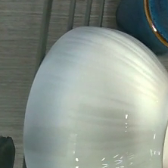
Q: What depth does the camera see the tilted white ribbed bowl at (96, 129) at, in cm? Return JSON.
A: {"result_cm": 15}
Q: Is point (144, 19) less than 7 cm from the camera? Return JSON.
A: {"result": false}
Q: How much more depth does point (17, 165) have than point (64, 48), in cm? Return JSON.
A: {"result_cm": 12}
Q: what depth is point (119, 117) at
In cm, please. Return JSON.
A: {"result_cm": 15}
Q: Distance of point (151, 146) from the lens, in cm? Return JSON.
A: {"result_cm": 15}
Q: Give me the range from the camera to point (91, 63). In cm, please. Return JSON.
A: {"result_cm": 15}
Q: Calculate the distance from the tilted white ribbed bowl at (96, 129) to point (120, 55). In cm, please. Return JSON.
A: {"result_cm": 4}
